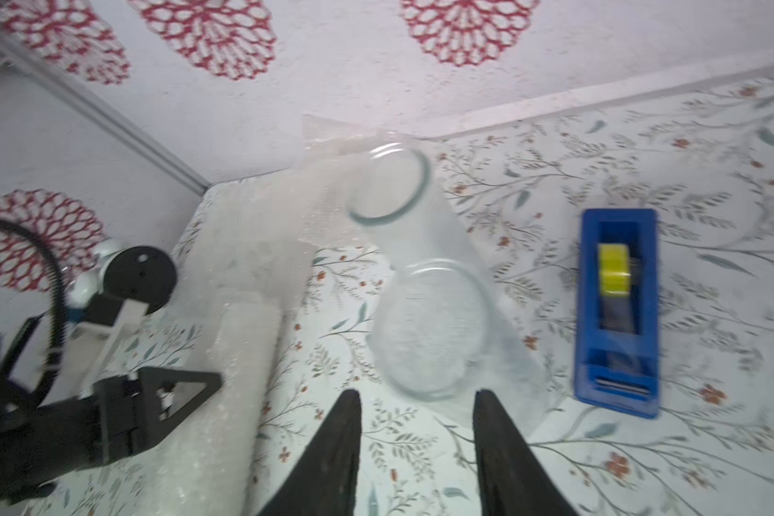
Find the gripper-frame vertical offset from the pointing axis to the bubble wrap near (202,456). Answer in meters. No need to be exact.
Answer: down by 0.24 m
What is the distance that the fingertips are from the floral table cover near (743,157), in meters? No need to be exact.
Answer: 0.42 m
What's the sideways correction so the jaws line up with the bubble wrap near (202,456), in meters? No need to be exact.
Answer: left by 0.22 m
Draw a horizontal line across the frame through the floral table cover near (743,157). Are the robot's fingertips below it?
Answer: yes
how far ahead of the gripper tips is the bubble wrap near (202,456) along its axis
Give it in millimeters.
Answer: 123 mm
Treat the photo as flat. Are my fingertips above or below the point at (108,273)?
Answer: below
